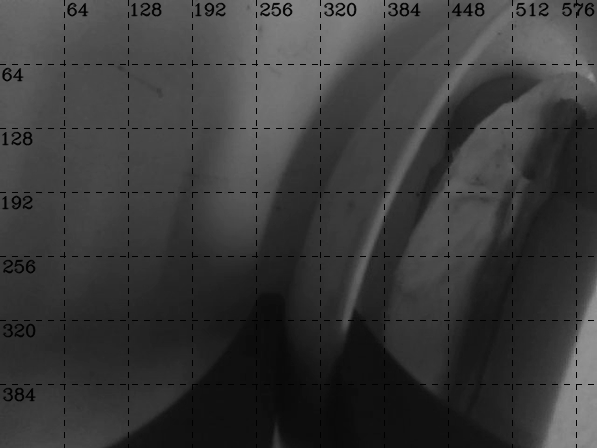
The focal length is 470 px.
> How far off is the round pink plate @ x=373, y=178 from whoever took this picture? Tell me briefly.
Estimated at 8.5 centimeters.
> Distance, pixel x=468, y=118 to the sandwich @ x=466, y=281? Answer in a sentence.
The distance is about 4.3 centimeters.
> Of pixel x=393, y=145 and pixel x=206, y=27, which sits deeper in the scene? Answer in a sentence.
Pixel x=206, y=27 is further.
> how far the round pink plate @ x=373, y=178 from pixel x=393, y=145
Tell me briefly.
0.7 centimeters
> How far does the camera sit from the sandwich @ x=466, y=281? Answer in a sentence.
The camera is 12.4 centimeters from the sandwich @ x=466, y=281.
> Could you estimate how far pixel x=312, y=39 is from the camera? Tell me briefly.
12.8 centimeters, roughly.
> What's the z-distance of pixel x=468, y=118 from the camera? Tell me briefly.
12.4 centimeters, roughly.
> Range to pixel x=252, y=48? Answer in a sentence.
That's 11.6 centimeters.
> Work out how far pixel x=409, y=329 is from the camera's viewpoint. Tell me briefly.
Somewhere near 12.1 centimeters.
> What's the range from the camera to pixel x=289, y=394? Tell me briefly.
Roughly 9.2 centimeters from the viewpoint.
